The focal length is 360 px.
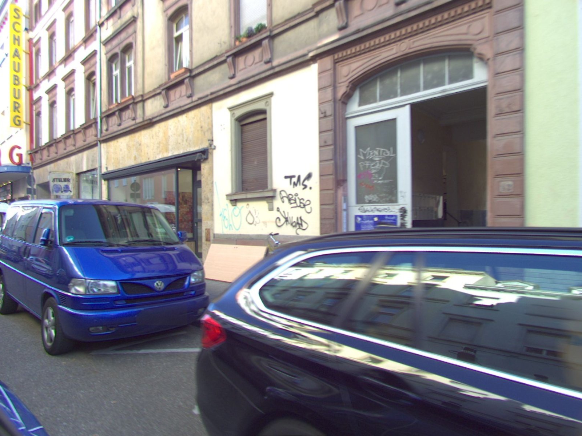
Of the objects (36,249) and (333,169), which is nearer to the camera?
(36,249)

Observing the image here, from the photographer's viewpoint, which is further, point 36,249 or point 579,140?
point 36,249

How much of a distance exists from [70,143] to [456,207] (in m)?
15.9

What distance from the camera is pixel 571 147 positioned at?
4265mm

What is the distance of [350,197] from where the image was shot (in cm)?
656

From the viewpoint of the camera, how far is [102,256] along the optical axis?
13.9ft

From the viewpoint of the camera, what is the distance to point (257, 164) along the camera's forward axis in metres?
8.16

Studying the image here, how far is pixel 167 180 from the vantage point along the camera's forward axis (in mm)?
15245

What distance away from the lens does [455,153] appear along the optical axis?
11590 mm

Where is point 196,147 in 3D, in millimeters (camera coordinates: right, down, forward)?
(-2447, -1772, 9399)

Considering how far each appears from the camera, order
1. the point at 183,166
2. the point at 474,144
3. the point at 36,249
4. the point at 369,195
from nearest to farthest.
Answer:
the point at 36,249
the point at 369,195
the point at 183,166
the point at 474,144

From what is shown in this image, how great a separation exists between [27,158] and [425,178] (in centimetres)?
2101

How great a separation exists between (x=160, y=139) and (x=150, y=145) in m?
0.59

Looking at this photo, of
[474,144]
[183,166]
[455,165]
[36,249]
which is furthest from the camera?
[474,144]

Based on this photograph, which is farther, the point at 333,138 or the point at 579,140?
the point at 333,138

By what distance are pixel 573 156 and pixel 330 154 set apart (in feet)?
11.5

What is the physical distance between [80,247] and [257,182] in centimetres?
444

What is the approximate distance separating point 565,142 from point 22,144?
24939 millimetres

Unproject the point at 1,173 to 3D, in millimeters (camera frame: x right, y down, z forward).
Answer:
(-15509, -2334, 19602)

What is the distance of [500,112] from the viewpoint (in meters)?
4.72

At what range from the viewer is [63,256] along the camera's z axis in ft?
13.6

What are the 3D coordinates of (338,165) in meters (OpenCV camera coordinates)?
(0.86, -0.92, 6.51)

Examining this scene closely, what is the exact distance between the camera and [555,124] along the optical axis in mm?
4415
